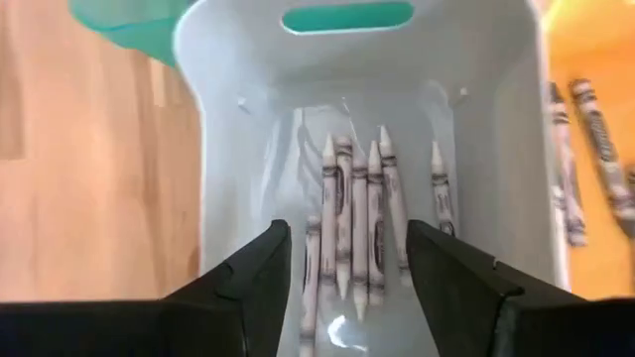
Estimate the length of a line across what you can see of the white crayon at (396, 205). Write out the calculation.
Physical size ≈ 9.2 cm
Opposite edges: (384, 126), (409, 284)
Apparent size = sqrt((409 - 384)^2 + (284 - 126)^2) = 160 px
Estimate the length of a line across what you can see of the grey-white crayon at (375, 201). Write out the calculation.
Physical size ≈ 9.4 cm
Opposite edges: (375, 141), (376, 304)
Apparent size = sqrt((376 - 375)^2 + (304 - 141)^2) = 163 px
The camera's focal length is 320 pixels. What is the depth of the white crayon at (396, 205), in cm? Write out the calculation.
Depth = focal length * physical size / apparent size = 320 * 9.2 / 160 = 18.4 cm
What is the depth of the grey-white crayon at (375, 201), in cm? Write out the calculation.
Depth = focal length * physical size / apparent size = 320 * 9.4 / 163 = 18.5 cm
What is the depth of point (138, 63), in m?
0.214
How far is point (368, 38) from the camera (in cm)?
15.1
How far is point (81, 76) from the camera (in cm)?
21.7
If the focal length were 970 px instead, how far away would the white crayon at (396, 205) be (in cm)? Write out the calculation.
Depth = focal length * physical size / apparent size = 970 * 9.2 / 160 = 55.8 cm
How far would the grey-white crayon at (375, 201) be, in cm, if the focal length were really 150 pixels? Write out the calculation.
Depth = focal length * physical size / apparent size = 150 * 9.4 / 163 = 8.7 cm
